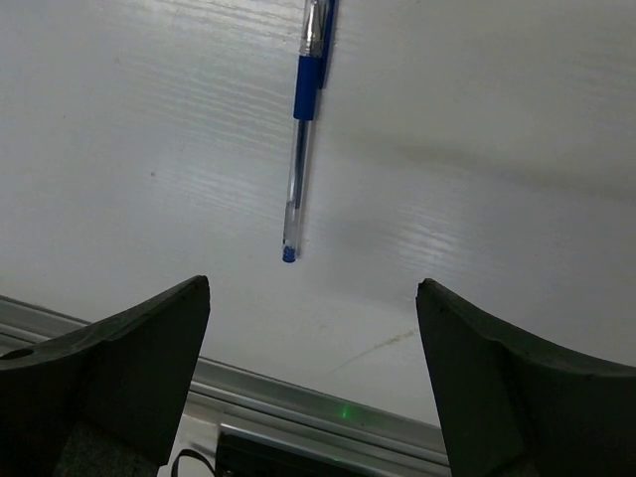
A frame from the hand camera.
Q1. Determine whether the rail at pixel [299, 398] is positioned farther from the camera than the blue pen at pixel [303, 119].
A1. Yes.

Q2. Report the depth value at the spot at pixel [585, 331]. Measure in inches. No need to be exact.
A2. Roughly 9 inches.

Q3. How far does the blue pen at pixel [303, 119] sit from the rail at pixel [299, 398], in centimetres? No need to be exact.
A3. Roughly 22 centimetres.

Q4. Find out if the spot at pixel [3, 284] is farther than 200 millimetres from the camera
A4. Yes.

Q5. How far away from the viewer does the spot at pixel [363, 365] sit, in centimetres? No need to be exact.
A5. Roughly 26 centimetres.

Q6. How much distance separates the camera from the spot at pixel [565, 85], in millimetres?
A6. Roughly 171 millimetres.

